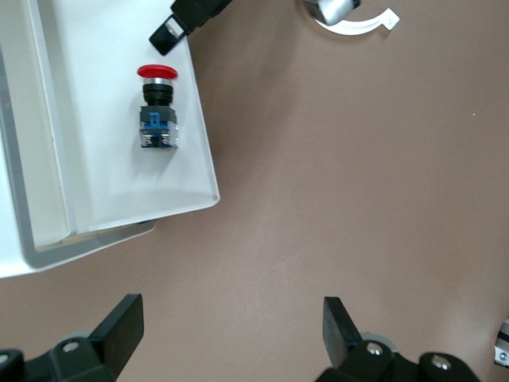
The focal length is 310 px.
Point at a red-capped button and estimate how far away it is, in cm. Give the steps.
Pixel: (147, 71)
Edges: (138, 70), (176, 72)
Span in the image = sqrt((176 - 138)^2 + (72 - 70)^2) = 38 px
Actual span ≈ 3.7 cm
Distance from the camera = focal length * actual span / span in the image = 310 * 3.7 / 38 = 30.2 cm
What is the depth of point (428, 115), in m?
0.494
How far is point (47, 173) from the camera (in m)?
0.214
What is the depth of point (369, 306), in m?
0.474
